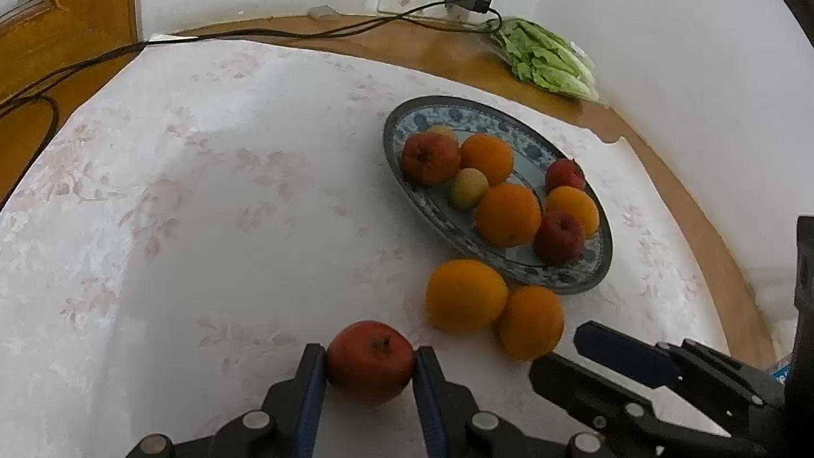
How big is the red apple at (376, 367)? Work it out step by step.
True span: about 2.8 cm
Endpoints: (335, 337), (404, 387)
Apparent span = sqrt((404 - 335)^2 + (387 - 337)^2) = 85 px
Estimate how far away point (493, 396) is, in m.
0.139
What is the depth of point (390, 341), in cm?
10.9
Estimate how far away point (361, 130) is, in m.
0.221
